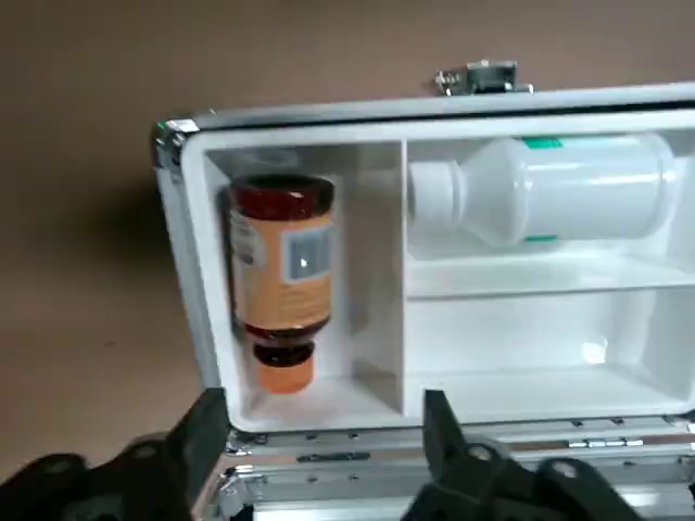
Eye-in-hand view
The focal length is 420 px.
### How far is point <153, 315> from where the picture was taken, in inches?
12.2 in.

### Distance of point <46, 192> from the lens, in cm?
It's roughly 27.9 cm from the lens.

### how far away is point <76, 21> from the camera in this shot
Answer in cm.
Point <76, 21> sits about 24.5 cm away.

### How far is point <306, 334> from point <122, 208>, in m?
Close to 0.180 m.

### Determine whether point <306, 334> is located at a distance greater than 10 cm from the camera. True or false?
True.

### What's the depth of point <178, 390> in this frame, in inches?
It's 13.1 in away.

